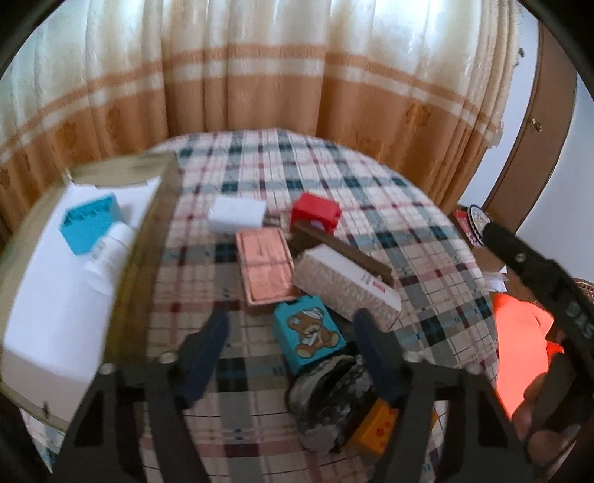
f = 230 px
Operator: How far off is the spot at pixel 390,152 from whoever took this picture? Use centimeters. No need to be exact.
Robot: Approximately 57 centimeters.
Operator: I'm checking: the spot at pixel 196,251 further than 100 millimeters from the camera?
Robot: Yes.
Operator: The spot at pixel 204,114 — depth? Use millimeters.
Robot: Maybe 382 millimeters.
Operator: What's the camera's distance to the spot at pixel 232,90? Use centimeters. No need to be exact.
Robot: Close to 34 centimeters.
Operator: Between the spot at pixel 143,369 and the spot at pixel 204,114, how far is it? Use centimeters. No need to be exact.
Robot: I'd say 48 centimeters.
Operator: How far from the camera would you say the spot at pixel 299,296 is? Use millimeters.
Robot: It's about 162 millimeters away.
